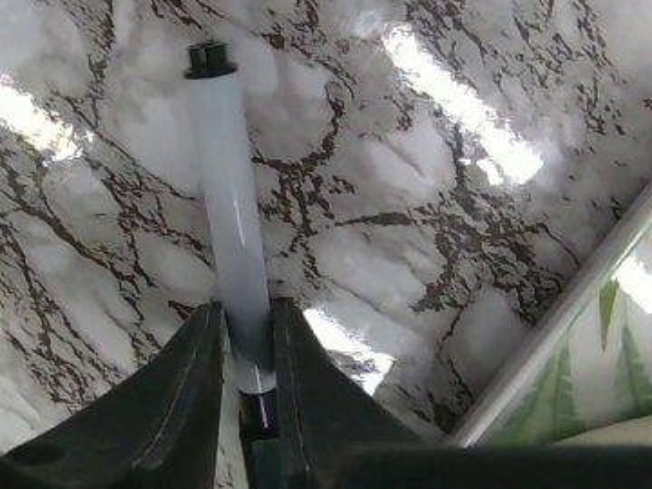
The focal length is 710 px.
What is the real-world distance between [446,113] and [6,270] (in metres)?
0.093

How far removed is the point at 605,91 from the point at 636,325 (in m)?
0.053

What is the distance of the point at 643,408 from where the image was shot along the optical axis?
0.170 m

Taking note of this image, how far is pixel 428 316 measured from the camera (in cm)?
15.8

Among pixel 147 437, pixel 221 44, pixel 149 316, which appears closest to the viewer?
pixel 147 437

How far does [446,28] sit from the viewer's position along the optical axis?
13.1cm

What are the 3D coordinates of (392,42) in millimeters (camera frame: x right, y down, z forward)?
(12, -37, 131)

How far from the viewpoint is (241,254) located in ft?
0.455

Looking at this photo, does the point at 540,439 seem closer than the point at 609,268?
No

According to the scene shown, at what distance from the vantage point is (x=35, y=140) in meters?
0.129

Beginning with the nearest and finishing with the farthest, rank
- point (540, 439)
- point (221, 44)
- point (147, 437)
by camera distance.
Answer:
point (147, 437), point (221, 44), point (540, 439)

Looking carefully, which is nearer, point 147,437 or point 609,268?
point 147,437

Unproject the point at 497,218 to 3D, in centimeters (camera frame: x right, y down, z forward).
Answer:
(3.5, -0.5, 15.0)

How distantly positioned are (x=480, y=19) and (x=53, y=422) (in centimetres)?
12.4

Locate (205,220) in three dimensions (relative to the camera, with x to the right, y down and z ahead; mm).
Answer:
(-24, -5, 141)

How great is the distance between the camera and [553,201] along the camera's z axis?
150 millimetres

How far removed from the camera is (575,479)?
34 mm

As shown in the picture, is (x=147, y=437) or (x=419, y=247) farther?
(x=419, y=247)

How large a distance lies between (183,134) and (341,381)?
5.9cm

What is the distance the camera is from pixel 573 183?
14.9 cm

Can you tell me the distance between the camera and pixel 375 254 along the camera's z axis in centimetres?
14.9

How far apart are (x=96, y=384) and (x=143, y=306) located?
2.3 cm

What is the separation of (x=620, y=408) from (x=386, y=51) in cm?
10.1
